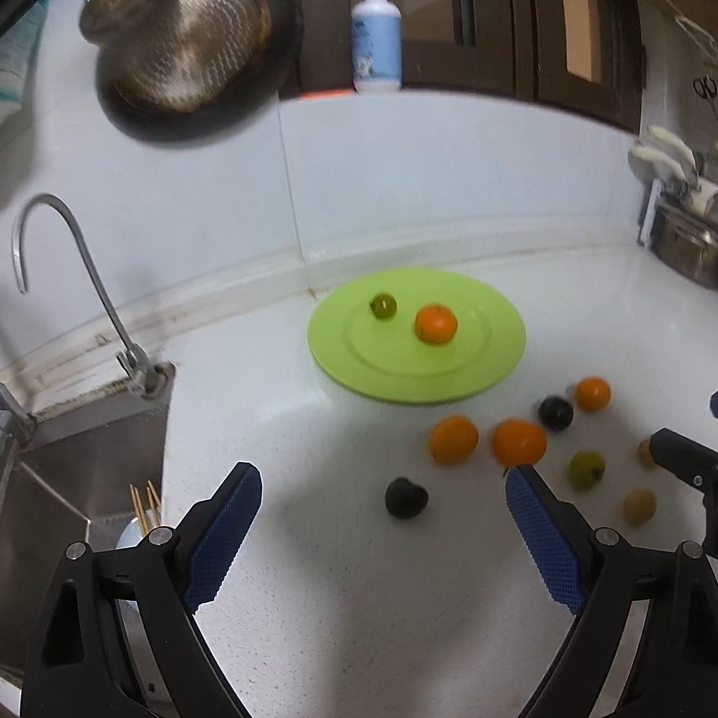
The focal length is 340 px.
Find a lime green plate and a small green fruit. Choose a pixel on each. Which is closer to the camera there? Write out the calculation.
Lime green plate: at (487, 359), depth ~ 29.8 cm
Small green fruit: at (382, 305), depth ~ 35.1 cm
Depths: 29.8 < 35.1
Closer to the camera: lime green plate
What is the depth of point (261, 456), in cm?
25.0
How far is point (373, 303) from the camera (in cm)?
35.0
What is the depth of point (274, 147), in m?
0.30
